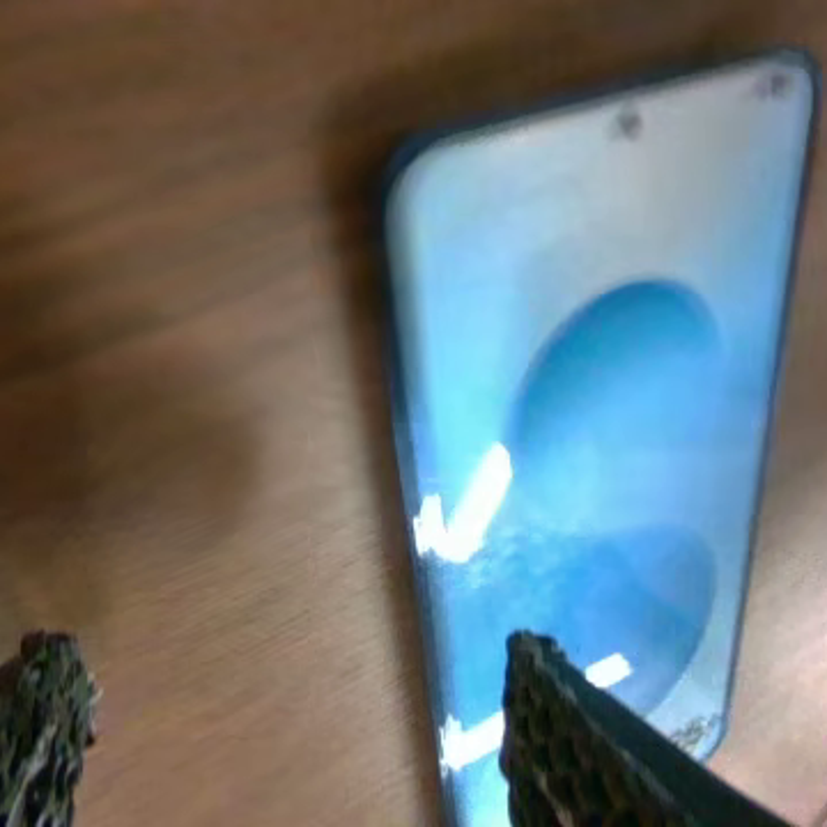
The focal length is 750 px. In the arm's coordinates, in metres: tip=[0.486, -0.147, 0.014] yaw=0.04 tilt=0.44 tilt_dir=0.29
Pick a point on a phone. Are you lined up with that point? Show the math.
Phone: at (591, 217)
Where the gripper would land: (243, 589)
Error right in the picture ≈ 0.049 m
Error up in the picture ≈ 0.055 m
Picture right, in the arm's axes = (cos(yaw), sin(yaw)) = (cos(0.04), sin(0.04)) = (0.999, 0.040)
Picture up, in the arm's axes = (-sin(yaw), cos(yaw)) = (-0.040, 0.999)
Move = error right × picture right + error up × picture up = 0.049 × (0.999, 0.040) + 0.055 × (-0.040, 0.999) = (0.047, 0.057) m
New position = tip + move = (0.486, -0.147) + (0.047, 0.057) = (0.533, -0.090) m
Distance to move = √(0.047² + 0.057²) = 0.074 m
Lined up (within 0.02 m)? 0.074 ≥ 0.02, so no
